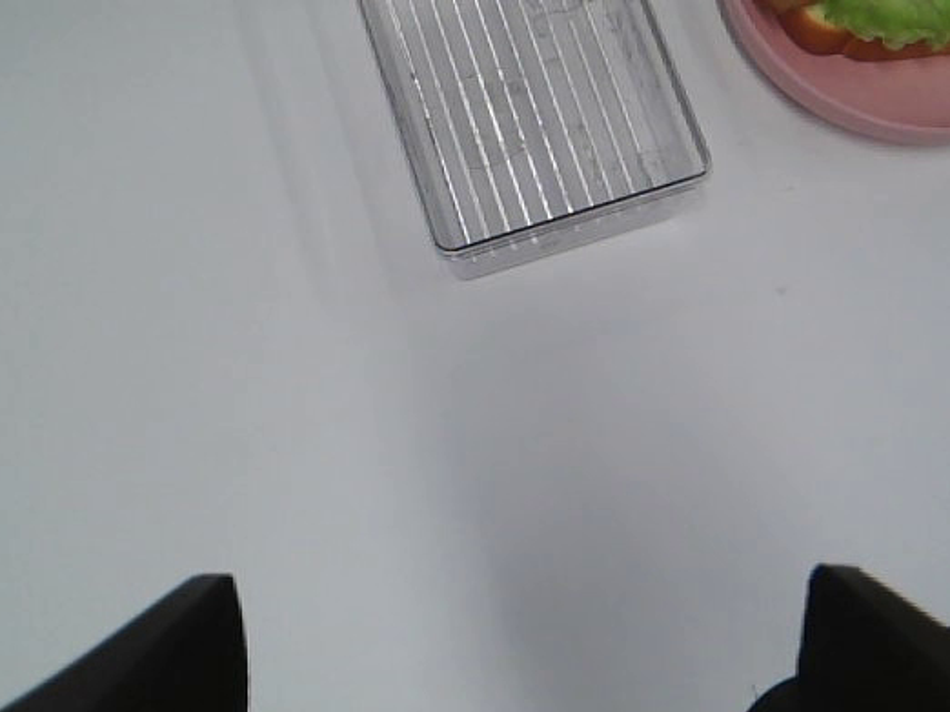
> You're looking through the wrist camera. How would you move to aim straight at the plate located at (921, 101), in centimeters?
right: 20.9 / up: 5.0
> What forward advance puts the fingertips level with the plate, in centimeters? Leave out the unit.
37.9
